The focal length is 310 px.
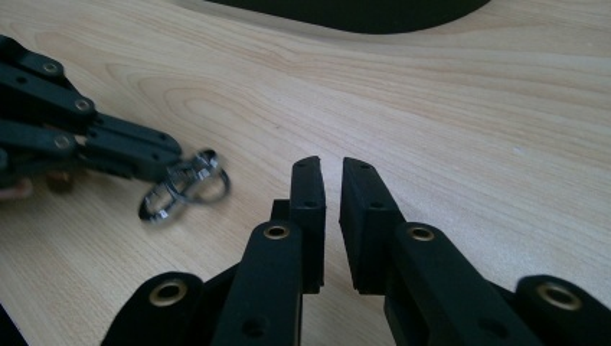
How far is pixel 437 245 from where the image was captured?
0.219 feet

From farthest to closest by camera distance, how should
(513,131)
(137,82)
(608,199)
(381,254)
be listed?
(137,82) → (513,131) → (608,199) → (381,254)

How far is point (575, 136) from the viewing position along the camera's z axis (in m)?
0.133

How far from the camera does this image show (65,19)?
299mm

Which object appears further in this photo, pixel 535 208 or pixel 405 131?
pixel 405 131

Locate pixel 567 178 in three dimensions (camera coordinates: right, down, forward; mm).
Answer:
(105, 2, 125)

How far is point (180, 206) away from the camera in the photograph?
6.14 inches

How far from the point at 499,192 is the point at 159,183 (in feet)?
0.506

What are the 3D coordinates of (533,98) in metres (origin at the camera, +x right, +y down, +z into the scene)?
(0.108, -0.035, 0.147)

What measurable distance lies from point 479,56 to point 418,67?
31 mm

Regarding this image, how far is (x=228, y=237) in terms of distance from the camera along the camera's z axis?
14.2cm

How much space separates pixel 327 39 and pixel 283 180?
4.11 inches

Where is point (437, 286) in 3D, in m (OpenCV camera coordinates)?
(0.023, 0.020, 0.055)

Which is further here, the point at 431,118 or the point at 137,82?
the point at 137,82

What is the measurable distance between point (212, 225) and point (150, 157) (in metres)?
0.041

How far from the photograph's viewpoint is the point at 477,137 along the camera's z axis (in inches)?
5.60

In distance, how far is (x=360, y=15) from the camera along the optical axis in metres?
0.186

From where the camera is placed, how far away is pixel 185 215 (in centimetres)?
15.3

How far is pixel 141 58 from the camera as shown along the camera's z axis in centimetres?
23.5

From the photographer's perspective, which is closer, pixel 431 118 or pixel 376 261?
pixel 376 261

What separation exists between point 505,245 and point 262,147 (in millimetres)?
116

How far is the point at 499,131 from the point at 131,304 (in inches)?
6.01

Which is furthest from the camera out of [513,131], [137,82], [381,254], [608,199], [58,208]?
[137,82]
